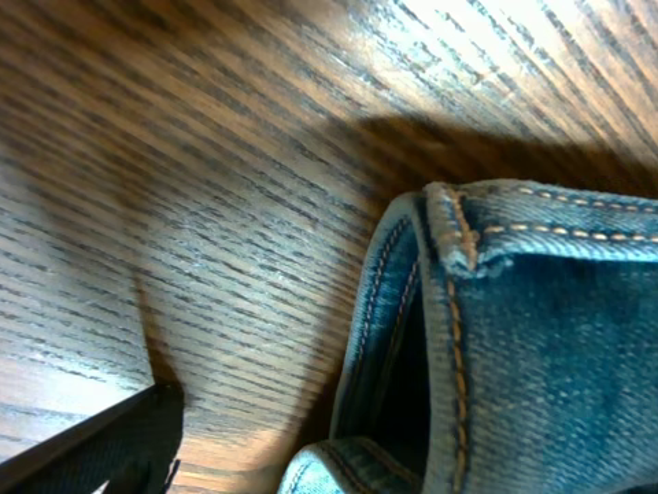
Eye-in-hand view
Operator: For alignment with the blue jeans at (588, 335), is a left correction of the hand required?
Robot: no
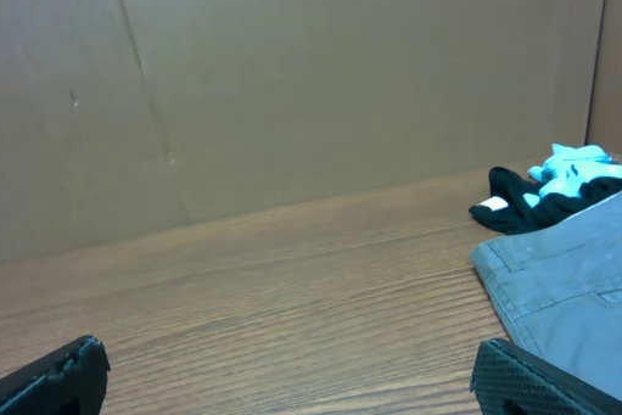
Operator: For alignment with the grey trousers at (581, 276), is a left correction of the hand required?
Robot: no
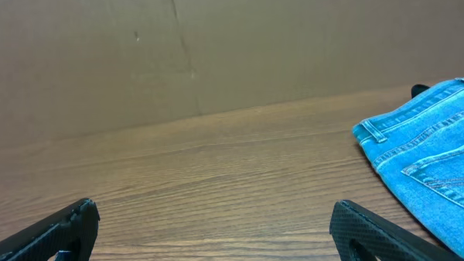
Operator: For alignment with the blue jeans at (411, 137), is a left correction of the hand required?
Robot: no
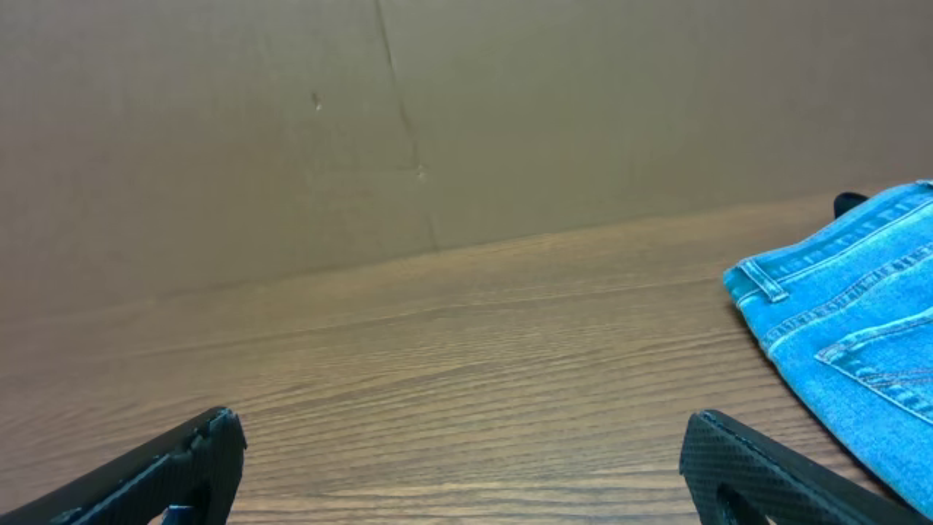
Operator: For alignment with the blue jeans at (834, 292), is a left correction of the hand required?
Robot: no
